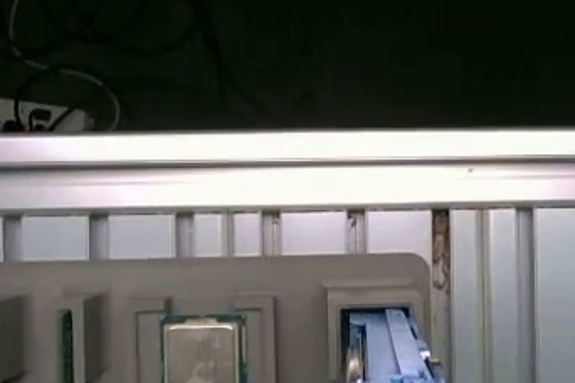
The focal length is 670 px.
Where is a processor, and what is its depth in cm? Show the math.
Location: (202, 355)
Edge pixels: (162, 360), (243, 357)
Size in the image = √((243 − 162)² + (360 − 357)²) = 81 px
Physical size ≈ 3.5 cm
Depth = focal length × physical size / size in the image = 670 × 3.5 / 81 = 29.0 cm
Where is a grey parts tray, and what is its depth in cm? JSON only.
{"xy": [42, 298], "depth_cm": 29.6}
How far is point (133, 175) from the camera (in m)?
0.31
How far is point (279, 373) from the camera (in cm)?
30.0
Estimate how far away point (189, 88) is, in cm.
113.4
